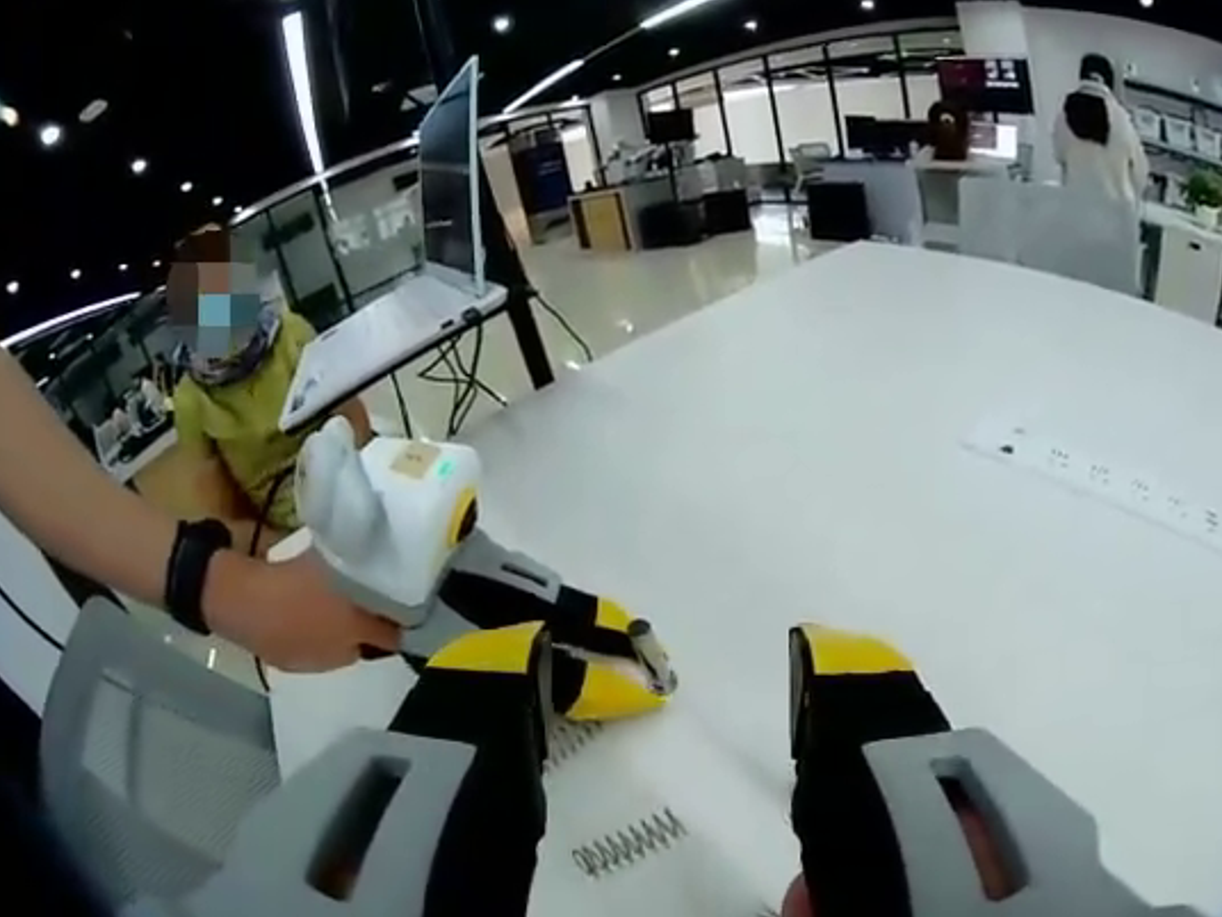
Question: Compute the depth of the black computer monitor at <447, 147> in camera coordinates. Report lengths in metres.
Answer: 0.424 m

